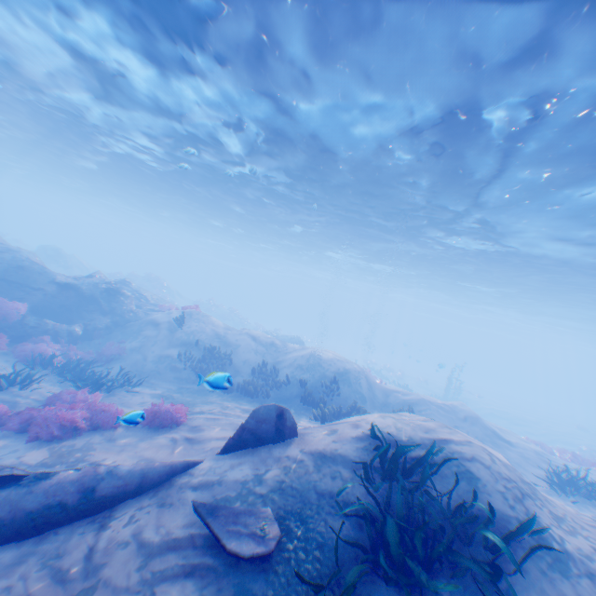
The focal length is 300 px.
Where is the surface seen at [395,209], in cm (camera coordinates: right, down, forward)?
(612, -554, 1875)

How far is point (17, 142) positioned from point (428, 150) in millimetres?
34494

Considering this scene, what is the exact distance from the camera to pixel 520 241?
60.3 ft

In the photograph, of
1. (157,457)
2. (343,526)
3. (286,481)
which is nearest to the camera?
(343,526)

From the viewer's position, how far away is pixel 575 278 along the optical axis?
22.2m

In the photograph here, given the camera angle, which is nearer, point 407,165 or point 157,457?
point 157,457

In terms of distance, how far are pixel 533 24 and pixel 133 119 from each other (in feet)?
57.6

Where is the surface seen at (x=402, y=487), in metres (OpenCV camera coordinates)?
(1.80, 3.26, 5.12)

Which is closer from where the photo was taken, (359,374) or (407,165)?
(407,165)

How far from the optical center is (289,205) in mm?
23344

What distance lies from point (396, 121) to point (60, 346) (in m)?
17.2

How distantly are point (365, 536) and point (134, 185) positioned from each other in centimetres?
3454

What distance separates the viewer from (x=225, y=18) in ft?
28.3

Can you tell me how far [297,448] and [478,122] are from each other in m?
11.5

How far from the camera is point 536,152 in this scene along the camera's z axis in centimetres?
1055

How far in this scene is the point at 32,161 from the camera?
104 feet

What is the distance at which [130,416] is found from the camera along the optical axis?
5395 millimetres

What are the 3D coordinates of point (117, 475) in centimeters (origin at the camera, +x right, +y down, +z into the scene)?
(-335, 330, 555)

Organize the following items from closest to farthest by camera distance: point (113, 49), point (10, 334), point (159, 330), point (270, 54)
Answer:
point (270, 54) < point (113, 49) < point (10, 334) < point (159, 330)

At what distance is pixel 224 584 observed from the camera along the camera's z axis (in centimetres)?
391

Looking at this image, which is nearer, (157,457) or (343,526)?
(343,526)

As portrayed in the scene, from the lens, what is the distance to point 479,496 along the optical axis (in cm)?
536

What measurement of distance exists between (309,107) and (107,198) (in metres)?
40.5
